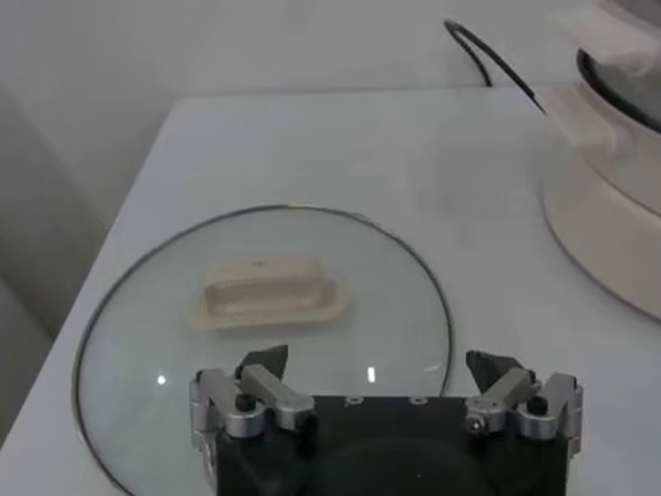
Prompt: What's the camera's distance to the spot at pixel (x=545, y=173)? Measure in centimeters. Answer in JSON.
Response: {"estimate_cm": 48.8}

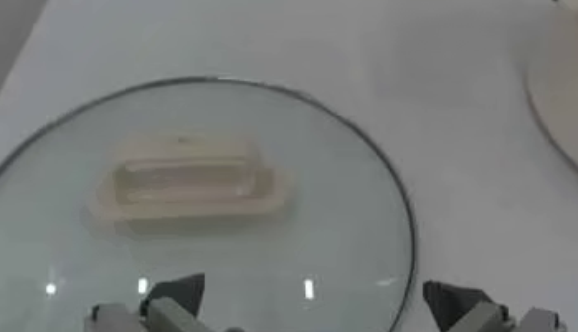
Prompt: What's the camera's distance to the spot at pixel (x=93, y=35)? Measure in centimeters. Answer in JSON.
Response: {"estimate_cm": 49.1}

